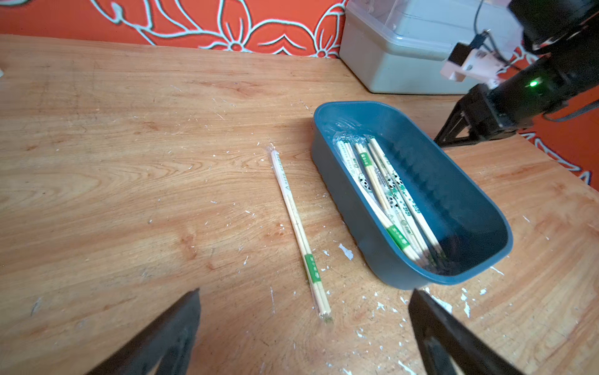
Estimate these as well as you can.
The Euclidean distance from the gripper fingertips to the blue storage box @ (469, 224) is 269 millimetres.
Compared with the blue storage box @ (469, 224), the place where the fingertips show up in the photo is lower.
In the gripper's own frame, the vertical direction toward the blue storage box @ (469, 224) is down.
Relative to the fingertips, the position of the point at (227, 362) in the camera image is lower.
